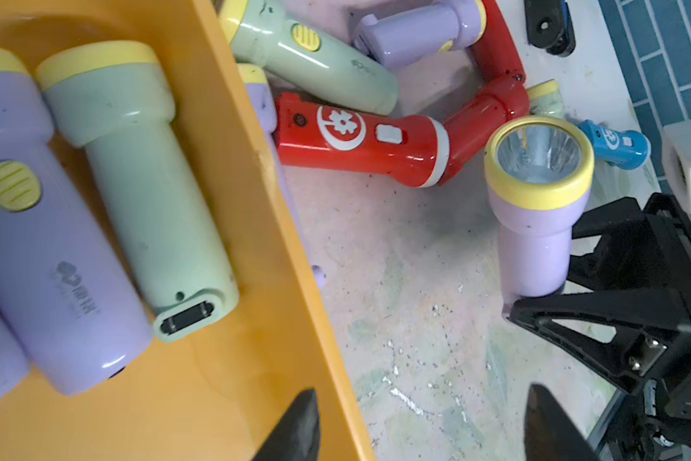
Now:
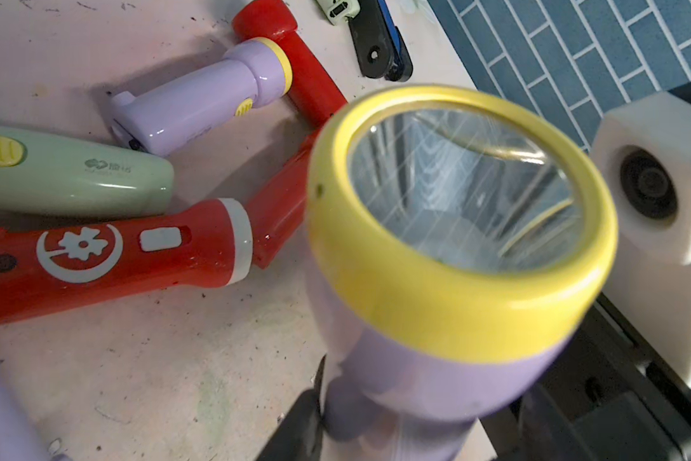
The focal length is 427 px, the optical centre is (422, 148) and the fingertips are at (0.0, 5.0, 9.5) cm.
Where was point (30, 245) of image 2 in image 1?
[314, 113]
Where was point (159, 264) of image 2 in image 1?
[383, 153]
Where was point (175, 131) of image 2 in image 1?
[399, 54]
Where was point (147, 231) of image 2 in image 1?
[381, 126]
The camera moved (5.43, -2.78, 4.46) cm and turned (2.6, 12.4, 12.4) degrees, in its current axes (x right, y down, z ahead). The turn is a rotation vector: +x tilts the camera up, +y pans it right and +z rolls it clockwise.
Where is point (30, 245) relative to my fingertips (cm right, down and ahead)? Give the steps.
Match in image 1: (314, 113)
Lens distortion: small
With the camera's turn undone = (314, 113) rotated by (-2.6, -12.4, -12.4) degrees = (206, 167)
Shift in x = 206 − 30 = 176 px
Pixels from centre = 206 − 422 = -216 px
Depth = (focal length × move right − pixels from centre × move ahead) ÷ shift = (427 × 5.43 − (-216) × 4.46) ÷ 176 = (2318.61 − (-963.36)) ÷ 176 = 3281.97 ÷ 176 = 18.6 cm
Right of the camera ≈ -17.1 cm
Down from the camera ≈ 3.9 cm
From the fingertips = (right, down, depth) − fingertips = (-17.1, 3.9, 18.6) − (0.0, 5.0, 9.5) = (-17.1, -1.1, 9.1) cm
Is that point where the fingertips would close? no
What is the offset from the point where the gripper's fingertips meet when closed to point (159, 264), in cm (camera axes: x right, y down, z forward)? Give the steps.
Match in image 1: (383, 153)
Lens distortion: small
With the camera's turn undone = (383, 153) rotated by (-2.6, -12.4, -12.4) degrees = (291, 192)
Shift in x = 291 − 159 = 132 px
Pixels from centre = 291 − 422 = -131 px
Depth = (focal length × move right − pixels from centre × move ahead) ÷ shift = (427 × 5.43 − (-131) × 4.46) ÷ 132 = (2318.61 − (-584.26)) ÷ 132 = 2902.87 ÷ 132 = 22.0 cm
Right of the camera ≈ -13.6 cm
Down from the camera ≈ 5.5 cm
From the fingertips = (right, down, depth) − fingertips = (-13.6, 5.5, 22.0) − (0.0, 5.0, 9.5) = (-13.6, 0.5, 12.5) cm
Is that point where the fingertips would close? no
